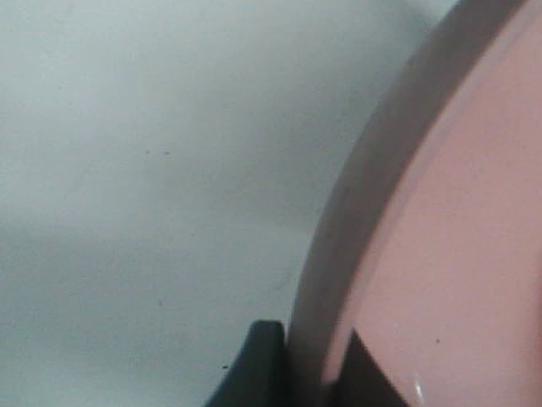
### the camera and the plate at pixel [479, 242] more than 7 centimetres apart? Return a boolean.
True

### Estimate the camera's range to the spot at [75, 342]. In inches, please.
Depth: 9.2 inches.

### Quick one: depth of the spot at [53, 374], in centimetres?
The camera is 23.3 centimetres from the spot at [53, 374].

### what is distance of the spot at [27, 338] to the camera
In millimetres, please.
That's 222 millimetres.

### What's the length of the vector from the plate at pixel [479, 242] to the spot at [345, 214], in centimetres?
approx 4.6 centimetres

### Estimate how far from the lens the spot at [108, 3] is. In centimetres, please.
Roughly 19.2 centimetres from the viewpoint.

